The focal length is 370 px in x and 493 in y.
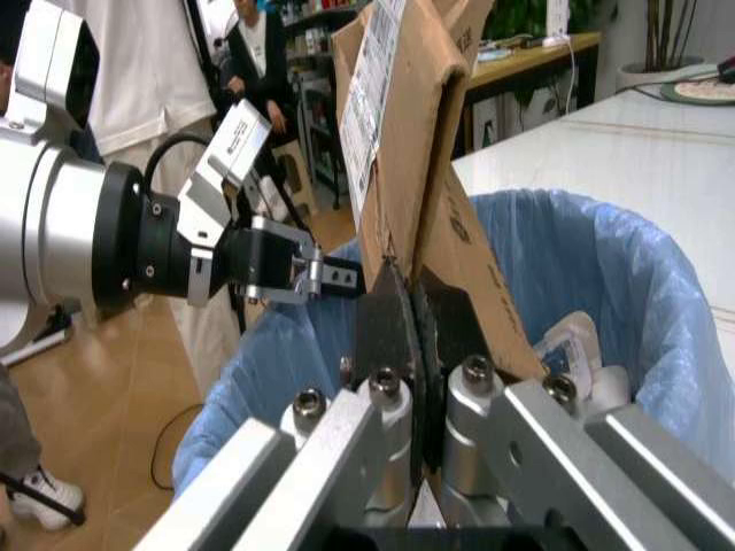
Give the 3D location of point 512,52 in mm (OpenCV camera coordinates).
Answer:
(615, -697, 1518)

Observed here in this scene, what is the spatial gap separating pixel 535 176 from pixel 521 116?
2326 millimetres

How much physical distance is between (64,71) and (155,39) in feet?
2.534

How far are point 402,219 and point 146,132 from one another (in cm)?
92.9

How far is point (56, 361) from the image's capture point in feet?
6.757

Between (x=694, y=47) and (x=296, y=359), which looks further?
(x=694, y=47)

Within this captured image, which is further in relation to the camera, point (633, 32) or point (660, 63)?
point (633, 32)

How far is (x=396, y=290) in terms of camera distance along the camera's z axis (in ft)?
0.394

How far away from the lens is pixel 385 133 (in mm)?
143

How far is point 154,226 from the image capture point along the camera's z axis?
23.1 cm

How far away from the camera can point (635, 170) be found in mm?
473

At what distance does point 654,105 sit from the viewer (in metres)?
0.634

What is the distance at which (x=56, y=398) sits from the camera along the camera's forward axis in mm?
1801

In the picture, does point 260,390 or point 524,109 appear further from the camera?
point 524,109

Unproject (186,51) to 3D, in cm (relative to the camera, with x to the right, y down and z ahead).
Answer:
(-41.2, -40.0, 86.7)

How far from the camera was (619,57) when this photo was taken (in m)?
2.388

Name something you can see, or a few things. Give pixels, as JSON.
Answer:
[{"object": "cardboard", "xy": [414, 138]}]

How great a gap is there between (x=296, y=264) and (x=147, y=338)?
7.023 ft
